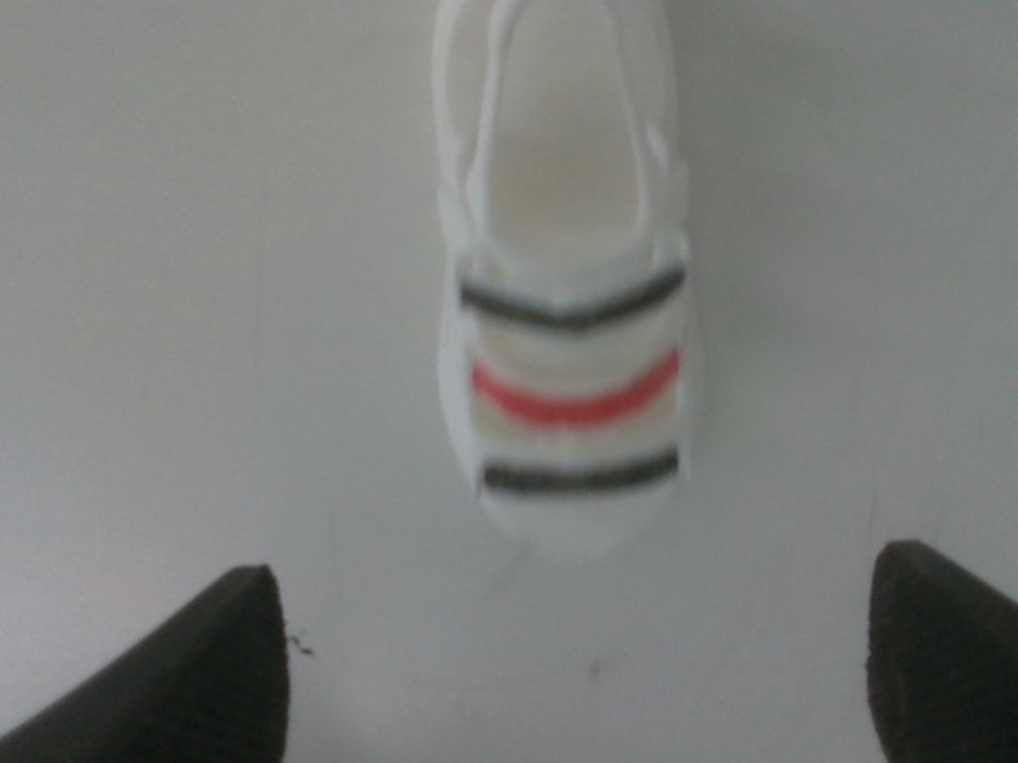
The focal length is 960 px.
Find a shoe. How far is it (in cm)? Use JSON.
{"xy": [569, 338], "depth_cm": 17.7}
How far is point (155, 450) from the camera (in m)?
0.217
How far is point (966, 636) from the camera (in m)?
0.095
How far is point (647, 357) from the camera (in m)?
0.181
